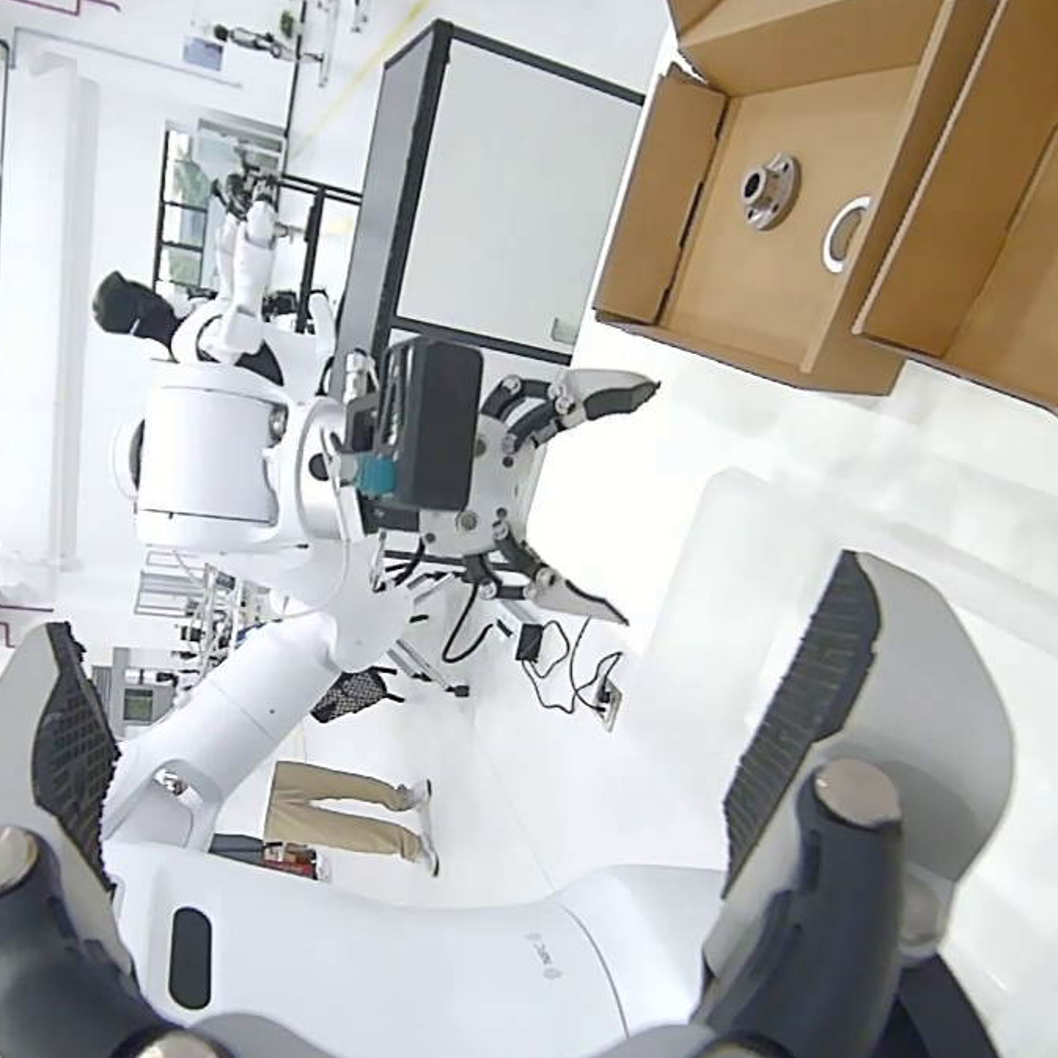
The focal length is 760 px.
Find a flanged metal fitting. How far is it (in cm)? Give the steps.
Location: (764, 189)
Edge pixels: (753, 227), (784, 153)
Span in the image = √((784 − 753)² + (227 − 153)²) = 80 px
Physical span ≈ 5.8 cm
Distance from the camera = focal length × physical span ÷ span in the image = 760 × 5.8 ÷ 80 = 55.1 cm
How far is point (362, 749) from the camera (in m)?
4.414
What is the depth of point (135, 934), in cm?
40.7
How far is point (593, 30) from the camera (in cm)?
239.5
